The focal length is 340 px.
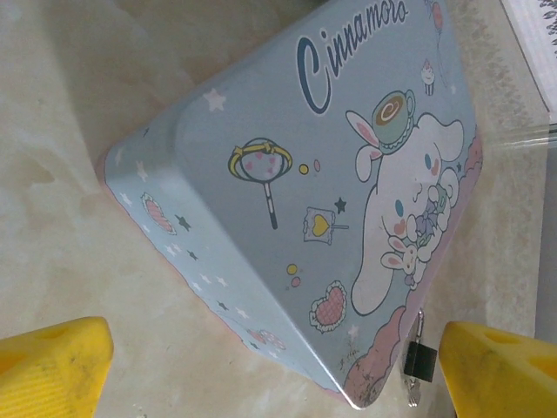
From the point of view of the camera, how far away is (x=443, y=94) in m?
0.174

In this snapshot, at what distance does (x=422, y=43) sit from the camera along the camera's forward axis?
15.8 cm

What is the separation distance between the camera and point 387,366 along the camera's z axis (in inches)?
5.41

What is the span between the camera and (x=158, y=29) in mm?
153

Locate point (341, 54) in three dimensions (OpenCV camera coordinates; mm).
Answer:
(24, -55, 120)

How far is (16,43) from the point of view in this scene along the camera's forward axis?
11.9 cm

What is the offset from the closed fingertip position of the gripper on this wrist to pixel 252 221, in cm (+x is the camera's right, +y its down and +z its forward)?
(-0.8, -3.1, 0.1)

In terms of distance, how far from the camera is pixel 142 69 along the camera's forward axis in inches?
5.82

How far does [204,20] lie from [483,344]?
17.5 centimetres

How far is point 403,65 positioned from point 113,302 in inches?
6.24

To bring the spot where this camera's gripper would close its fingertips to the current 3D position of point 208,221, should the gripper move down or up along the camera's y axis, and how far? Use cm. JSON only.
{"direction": "up", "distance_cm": 3.1}

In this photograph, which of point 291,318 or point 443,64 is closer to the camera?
point 291,318

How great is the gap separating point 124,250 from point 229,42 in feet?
0.384

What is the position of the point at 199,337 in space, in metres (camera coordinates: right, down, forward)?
(-0.036, 0.062, 0.165)

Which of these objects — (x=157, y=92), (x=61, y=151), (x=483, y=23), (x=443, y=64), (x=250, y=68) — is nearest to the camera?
(x=250, y=68)

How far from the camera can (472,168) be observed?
7.84 inches

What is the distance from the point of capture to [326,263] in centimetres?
11.4

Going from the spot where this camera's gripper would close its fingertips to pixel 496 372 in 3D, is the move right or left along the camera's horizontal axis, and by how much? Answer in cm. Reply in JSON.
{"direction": "right", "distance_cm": 4.5}

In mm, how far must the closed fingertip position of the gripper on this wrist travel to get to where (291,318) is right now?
10

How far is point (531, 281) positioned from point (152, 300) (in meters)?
0.649

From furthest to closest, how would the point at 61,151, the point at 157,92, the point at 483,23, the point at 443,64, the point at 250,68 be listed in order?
the point at 483,23
the point at 443,64
the point at 157,92
the point at 61,151
the point at 250,68

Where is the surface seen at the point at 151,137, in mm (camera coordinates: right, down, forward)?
(-32, -19, 88)

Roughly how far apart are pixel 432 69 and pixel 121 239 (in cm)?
16.4

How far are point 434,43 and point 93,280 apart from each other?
190mm

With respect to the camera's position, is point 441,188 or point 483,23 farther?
point 483,23

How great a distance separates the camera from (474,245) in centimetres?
40.3

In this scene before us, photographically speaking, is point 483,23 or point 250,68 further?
point 483,23
